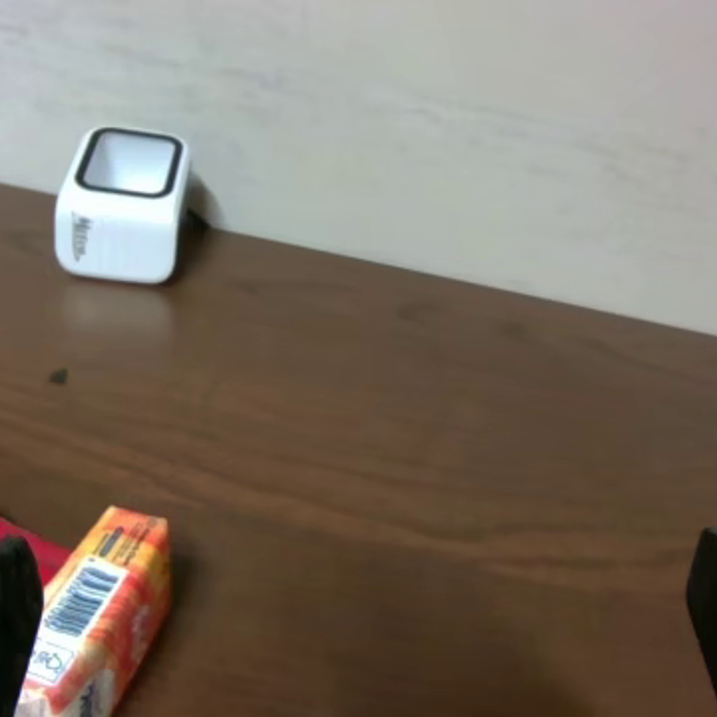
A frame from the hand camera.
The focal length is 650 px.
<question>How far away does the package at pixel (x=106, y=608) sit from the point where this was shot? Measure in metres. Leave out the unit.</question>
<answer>0.208</answer>
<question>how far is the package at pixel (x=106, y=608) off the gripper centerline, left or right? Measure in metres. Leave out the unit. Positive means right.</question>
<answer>-0.081</answer>
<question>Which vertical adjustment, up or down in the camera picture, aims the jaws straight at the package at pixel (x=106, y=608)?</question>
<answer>down</answer>
